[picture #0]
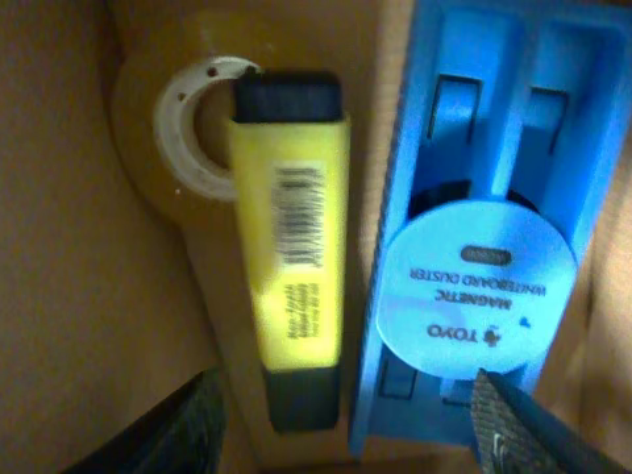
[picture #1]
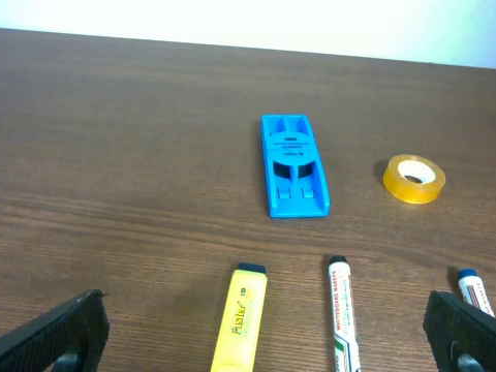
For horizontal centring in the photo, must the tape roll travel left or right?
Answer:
Left
